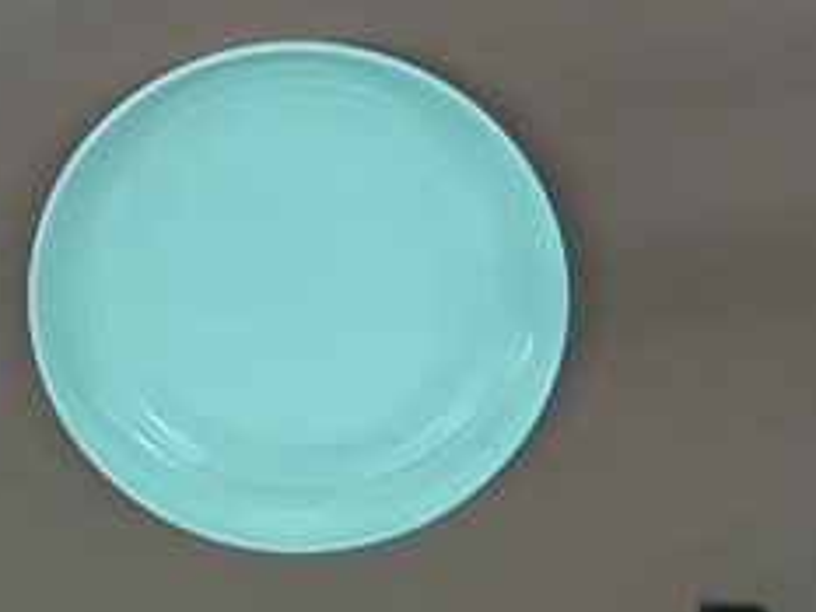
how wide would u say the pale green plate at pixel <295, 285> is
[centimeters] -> 19.7 centimeters
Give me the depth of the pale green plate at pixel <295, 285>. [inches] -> 20.5 inches
